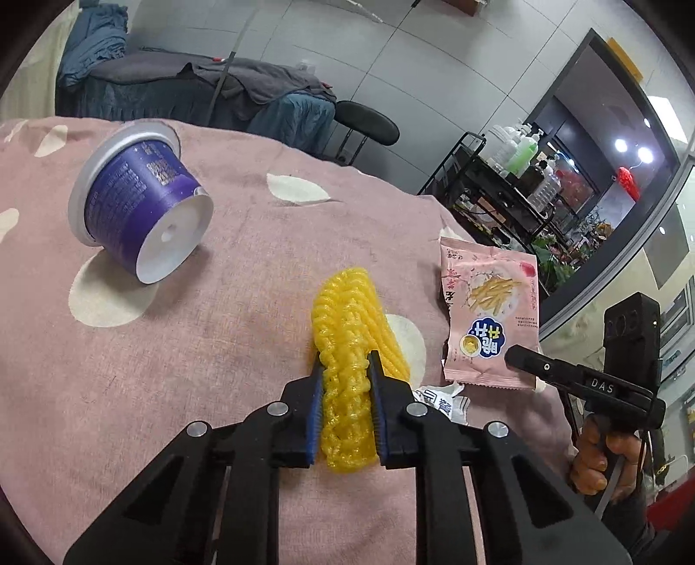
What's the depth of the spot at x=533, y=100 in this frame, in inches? ~30.2 inches
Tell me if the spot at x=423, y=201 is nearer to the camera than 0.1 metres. No
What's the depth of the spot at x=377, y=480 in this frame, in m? ~0.125 metres
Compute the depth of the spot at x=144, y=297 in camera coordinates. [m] ~0.125 metres
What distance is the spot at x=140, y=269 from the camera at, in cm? ~10.9 centimetres
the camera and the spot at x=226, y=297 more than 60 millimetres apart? Yes
